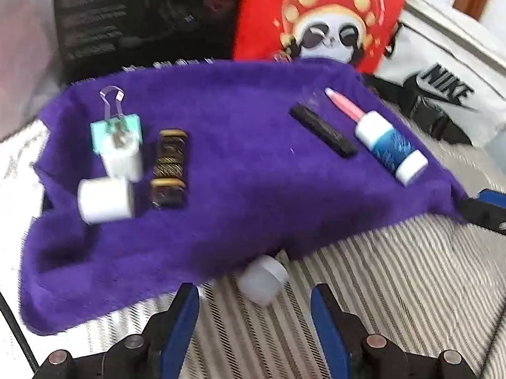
(1) If the fingers spread to 2.2 in, is the small white jar narrow enough for them?
A: No B: Yes
Solution: B
(2) Looking at the picture, would you say the white plug is left or right of the purple towel at (241, 197)?
A: right B: left
Solution: B
(3) Which way must the purple towel at (241, 197) move to reach the white tape roll, left or right?
A: right B: left
Solution: B
